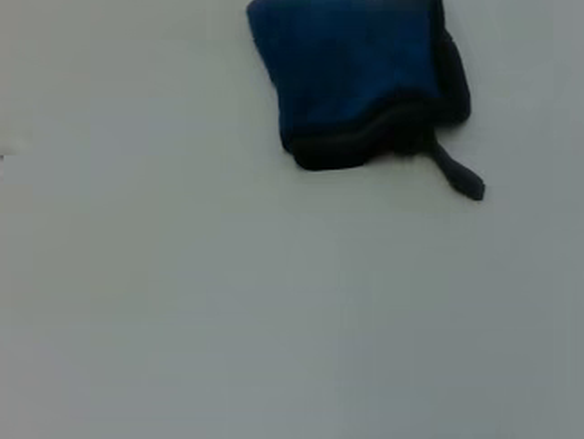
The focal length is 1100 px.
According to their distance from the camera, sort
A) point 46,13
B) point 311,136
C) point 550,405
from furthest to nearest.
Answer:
point 46,13 → point 311,136 → point 550,405

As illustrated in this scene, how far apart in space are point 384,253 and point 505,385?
9.0 centimetres

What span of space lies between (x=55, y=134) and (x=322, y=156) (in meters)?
0.145

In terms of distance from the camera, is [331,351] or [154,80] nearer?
[331,351]

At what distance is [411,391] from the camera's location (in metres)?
0.507

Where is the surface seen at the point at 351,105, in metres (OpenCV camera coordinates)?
(0.031, -0.060, 0.577)

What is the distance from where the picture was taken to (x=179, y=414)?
504 millimetres

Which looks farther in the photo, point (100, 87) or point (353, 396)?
point (100, 87)

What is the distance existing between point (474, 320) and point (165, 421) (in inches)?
6.07

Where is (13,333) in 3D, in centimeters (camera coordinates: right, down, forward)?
(-13.3, 5.5, 52.9)

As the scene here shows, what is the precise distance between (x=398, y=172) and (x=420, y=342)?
100 mm

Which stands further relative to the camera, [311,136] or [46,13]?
[46,13]

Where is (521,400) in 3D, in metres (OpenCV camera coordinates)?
(0.106, 0.083, 0.504)

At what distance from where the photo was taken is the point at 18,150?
1.930ft

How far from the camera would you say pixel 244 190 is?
0.571 m

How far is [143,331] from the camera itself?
52.8 cm

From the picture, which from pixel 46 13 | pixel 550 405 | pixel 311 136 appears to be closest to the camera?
pixel 550 405

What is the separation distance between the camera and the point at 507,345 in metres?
0.519

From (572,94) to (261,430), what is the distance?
255mm

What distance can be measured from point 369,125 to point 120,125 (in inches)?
5.32

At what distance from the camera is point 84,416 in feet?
1.657

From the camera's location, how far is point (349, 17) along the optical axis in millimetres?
611

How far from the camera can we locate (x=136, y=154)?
1.920 ft
